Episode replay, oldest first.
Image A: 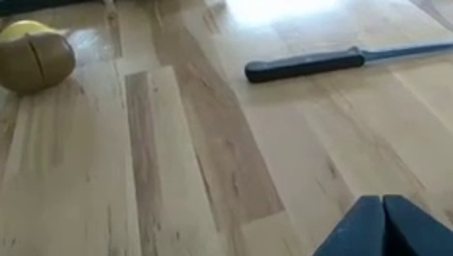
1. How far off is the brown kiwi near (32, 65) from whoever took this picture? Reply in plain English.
The camera's distance to the brown kiwi near (32, 65) comes out to 48.8 centimetres.
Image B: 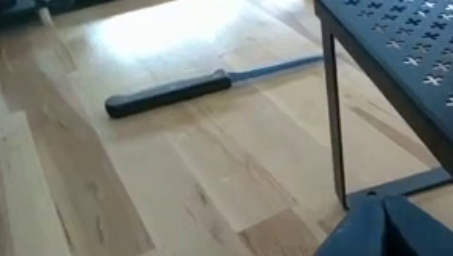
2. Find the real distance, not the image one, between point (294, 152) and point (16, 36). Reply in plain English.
From point (294, 152) to point (16, 36) it is 41.2 centimetres.
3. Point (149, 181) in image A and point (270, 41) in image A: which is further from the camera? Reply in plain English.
When point (149, 181) in image A and point (270, 41) in image A are compared by camera distance, the farther is point (270, 41) in image A.
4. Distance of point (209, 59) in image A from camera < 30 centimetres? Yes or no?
No
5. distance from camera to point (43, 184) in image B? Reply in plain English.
The distance between the lens and point (43, 184) in image B is 39.8 centimetres.
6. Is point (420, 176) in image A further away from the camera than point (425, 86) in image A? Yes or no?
No
